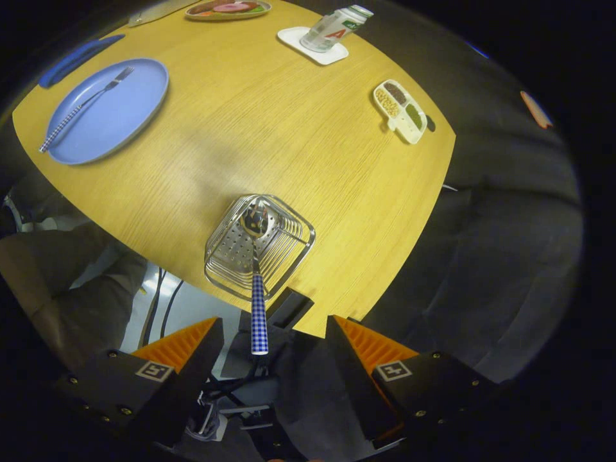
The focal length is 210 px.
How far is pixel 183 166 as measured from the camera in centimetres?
22.0

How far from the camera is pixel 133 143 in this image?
0.178 m

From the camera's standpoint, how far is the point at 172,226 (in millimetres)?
228

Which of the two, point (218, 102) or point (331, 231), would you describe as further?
point (331, 231)

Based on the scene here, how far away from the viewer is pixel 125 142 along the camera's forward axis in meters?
0.169

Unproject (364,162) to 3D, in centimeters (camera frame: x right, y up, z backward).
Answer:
(10.0, 13.3, -33.4)

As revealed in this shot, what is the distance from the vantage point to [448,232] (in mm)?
561

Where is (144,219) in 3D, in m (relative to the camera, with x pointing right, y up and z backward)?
(-0.205, 0.019, -0.208)

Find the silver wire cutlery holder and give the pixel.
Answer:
[259, 247]

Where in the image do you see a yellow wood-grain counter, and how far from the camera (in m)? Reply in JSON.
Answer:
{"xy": [260, 128], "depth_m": 0.252}

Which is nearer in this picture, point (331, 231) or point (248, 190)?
point (248, 190)

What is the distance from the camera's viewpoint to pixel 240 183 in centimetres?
25.6

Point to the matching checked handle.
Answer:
(59, 129)

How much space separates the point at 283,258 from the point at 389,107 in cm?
38.8

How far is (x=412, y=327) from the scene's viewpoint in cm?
48.8

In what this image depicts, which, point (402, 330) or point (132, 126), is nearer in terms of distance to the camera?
point (132, 126)

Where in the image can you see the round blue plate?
(110, 109)

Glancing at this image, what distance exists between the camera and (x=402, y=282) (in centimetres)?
56.8

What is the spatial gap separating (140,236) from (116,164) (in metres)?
0.120

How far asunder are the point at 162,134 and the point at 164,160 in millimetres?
44

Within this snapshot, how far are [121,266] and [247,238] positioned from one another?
699 millimetres
